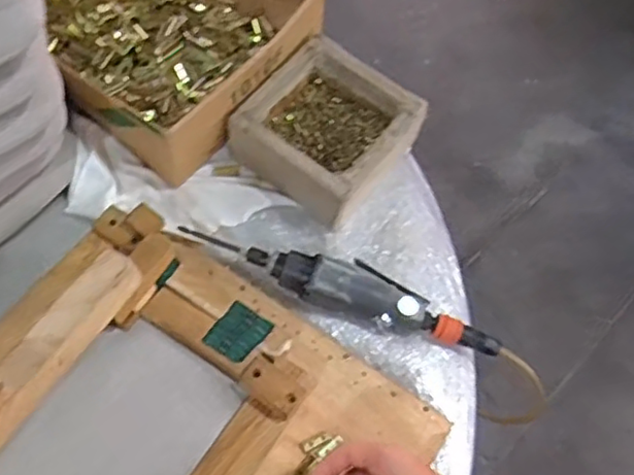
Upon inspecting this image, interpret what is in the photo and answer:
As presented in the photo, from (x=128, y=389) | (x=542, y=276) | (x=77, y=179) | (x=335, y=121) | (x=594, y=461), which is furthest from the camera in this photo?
(x=542, y=276)

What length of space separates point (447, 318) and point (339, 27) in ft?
4.629

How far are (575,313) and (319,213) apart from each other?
1.089 meters

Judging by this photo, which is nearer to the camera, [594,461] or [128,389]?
[128,389]

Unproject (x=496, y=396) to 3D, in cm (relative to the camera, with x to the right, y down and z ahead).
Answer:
(40.1, 35.7, 149.7)

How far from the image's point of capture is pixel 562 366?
168.1 centimetres

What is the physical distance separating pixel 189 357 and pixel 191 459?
0.315 ft

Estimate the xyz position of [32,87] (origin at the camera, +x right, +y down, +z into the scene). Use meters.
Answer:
(-0.244, -0.129, 0.563)

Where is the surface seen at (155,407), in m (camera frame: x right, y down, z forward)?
(-0.152, 0.160, 0.610)

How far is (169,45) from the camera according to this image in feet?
2.888

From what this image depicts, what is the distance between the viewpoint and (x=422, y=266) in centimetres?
78.0

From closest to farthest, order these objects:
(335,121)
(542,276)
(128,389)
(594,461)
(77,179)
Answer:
(128,389) → (77,179) → (335,121) → (594,461) → (542,276)

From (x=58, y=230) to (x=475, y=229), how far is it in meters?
1.176

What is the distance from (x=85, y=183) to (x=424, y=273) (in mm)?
405

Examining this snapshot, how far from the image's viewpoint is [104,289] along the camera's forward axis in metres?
0.593

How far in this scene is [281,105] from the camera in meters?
0.806

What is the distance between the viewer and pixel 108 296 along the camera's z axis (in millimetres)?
597

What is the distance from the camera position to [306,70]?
32.06 inches

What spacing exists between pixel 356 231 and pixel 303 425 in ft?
0.798

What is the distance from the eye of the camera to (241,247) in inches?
28.98

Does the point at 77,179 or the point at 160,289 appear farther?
the point at 77,179

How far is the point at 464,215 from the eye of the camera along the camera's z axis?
1.728m

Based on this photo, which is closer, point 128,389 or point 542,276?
point 128,389
